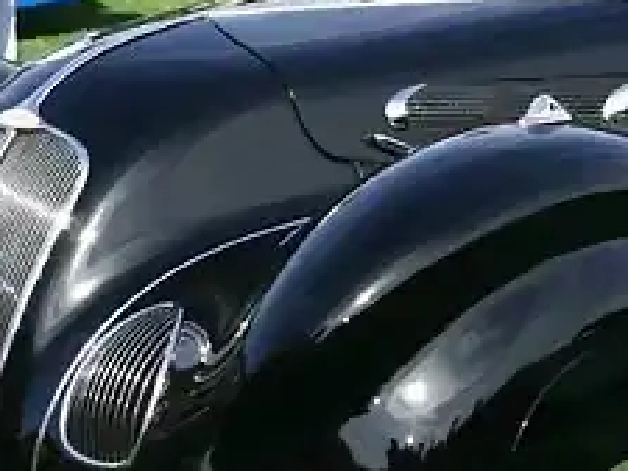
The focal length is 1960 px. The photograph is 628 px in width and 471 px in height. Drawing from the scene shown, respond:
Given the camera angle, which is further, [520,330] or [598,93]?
[598,93]

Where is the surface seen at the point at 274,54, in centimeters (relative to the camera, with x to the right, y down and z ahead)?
(-7, -33, 361)

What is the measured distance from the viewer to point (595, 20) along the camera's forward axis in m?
3.83

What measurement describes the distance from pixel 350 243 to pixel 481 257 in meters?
0.20

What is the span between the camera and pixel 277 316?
2.88m

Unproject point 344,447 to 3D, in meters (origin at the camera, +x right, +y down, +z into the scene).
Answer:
(0.04, 0.30, 2.74)

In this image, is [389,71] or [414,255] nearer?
[414,255]

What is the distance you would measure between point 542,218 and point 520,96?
0.84m

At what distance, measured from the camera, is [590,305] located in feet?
9.30

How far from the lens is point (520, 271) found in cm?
284

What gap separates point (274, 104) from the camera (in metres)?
3.52

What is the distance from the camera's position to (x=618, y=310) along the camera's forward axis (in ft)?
9.34

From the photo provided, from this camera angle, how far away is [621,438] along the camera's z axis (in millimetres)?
2833

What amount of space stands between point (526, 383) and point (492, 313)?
4.5 inches

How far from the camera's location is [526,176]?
296 centimetres

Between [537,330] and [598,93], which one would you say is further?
[598,93]

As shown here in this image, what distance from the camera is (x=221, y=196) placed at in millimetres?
3426

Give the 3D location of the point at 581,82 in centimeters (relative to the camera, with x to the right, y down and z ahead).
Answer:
(52, -30, 376)

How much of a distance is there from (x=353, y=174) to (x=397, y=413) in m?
0.88

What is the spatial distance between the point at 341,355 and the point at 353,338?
0.03m

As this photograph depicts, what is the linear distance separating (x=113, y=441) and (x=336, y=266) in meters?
0.54
